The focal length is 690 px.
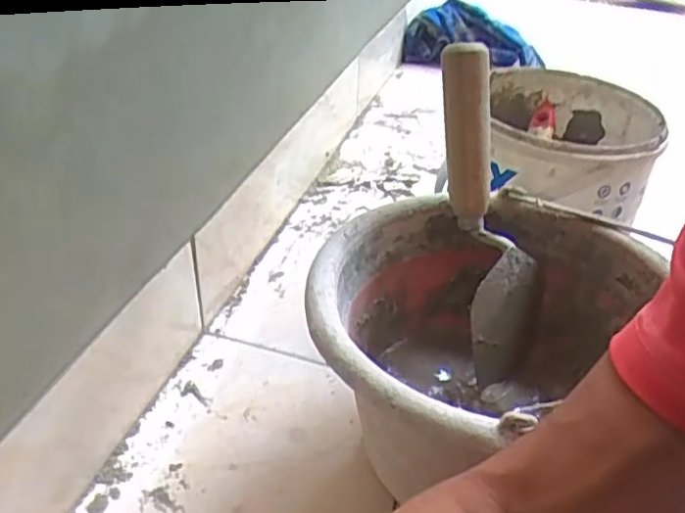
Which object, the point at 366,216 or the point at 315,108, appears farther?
the point at 315,108

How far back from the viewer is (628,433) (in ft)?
0.81

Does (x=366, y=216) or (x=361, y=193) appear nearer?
(x=366, y=216)

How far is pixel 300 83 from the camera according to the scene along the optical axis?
2.336 ft

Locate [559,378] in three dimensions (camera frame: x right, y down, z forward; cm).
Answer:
(16.3, 9.2, 51.9)

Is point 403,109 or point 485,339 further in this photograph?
point 403,109

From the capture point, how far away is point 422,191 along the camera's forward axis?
834 millimetres

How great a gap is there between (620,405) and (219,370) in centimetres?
37.8

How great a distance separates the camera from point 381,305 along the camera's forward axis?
51.9 cm

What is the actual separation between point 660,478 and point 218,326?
43.1 cm

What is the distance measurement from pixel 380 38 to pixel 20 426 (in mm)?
794

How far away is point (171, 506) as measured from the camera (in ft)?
1.53

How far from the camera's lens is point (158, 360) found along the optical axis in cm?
55.7

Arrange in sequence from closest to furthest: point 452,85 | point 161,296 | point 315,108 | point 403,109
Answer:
point 452,85 → point 161,296 → point 315,108 → point 403,109

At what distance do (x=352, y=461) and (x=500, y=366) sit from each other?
13.0 cm

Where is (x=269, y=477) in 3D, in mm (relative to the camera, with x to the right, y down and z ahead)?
(-52, 157, 491)

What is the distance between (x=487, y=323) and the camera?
489 mm

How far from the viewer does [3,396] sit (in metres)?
0.38

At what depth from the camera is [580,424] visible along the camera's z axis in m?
0.27

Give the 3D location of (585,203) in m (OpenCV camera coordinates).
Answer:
(0.196, -0.043, 0.559)

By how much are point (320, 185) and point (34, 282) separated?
46.3cm

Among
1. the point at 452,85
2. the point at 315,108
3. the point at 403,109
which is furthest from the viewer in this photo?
the point at 403,109

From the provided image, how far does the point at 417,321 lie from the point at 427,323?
0.01m
